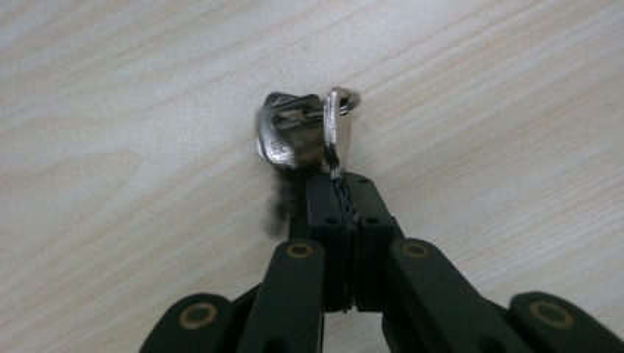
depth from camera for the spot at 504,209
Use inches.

4.8 inches.

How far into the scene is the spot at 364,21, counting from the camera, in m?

0.115 meters.

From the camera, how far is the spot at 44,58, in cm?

11.2 centimeters.

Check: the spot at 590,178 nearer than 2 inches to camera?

No.

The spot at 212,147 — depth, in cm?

11.6 centimeters.

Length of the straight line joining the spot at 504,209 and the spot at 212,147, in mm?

112 millimeters.

